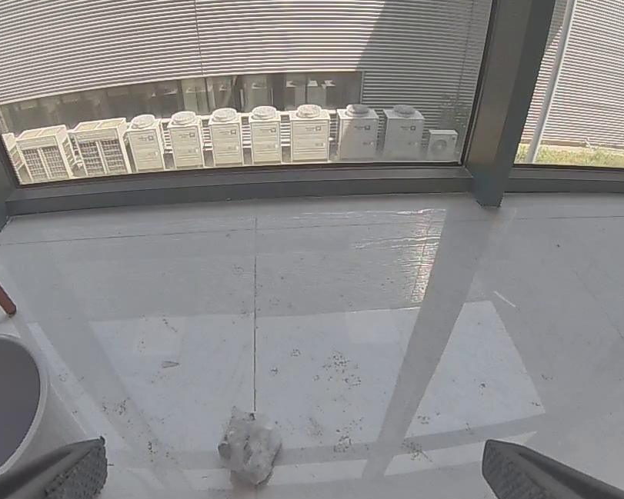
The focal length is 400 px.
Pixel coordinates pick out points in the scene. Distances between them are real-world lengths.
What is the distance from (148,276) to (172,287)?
0.069 m

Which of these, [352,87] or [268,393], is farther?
[352,87]

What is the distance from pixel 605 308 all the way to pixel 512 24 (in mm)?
640

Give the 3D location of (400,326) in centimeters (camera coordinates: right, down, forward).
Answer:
(16.1, 13.8, 70.5)

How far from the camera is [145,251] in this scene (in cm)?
85.2

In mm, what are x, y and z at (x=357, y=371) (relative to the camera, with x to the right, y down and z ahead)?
(76, 202, 641)

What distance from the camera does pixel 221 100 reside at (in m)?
0.886

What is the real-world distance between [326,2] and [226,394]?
80.1 centimetres

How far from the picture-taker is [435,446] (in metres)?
0.540

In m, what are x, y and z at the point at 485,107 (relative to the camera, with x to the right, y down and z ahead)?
(0.430, -0.351, 0.907)

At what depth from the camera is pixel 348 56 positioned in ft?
2.807

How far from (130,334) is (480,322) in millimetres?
654

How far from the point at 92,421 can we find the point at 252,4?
85.9 cm

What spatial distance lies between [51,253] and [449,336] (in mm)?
900

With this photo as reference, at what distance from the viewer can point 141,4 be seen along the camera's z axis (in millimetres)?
726

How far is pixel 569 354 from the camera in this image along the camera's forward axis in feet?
2.101

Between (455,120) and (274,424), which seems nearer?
(274,424)

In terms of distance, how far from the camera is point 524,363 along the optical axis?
2.084 ft

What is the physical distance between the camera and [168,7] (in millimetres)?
738

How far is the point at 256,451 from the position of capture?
53.2cm
